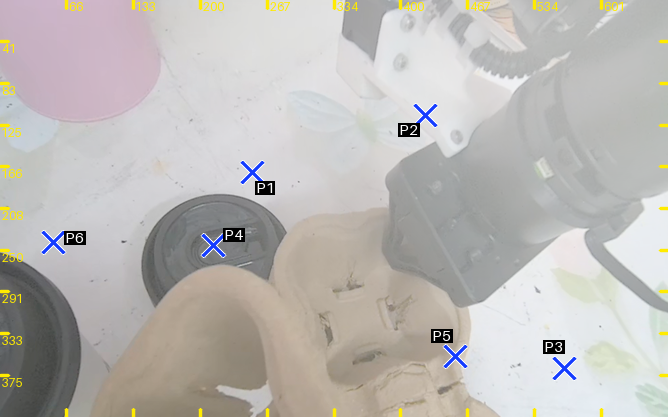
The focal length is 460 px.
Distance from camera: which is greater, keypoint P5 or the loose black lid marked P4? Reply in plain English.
The more distant is the loose black lid marked P4.
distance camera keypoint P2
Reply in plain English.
21.0 cm.
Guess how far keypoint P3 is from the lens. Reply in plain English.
Approximately 30.0 cm.
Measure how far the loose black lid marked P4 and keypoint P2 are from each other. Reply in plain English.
Somewhere around 14.5 cm.
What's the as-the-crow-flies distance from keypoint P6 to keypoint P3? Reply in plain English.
Estimated: 35.3 cm.
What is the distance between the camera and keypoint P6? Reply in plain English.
It's roughly 31.0 cm from the lens.
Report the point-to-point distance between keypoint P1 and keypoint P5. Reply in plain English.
Around 20.7 cm.
